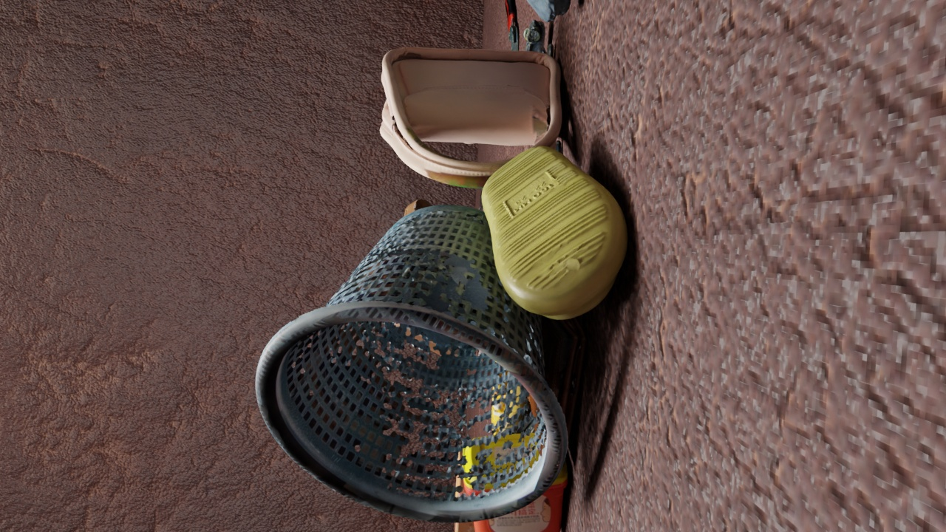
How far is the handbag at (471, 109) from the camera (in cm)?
67.7
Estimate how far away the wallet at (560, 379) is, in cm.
59.2
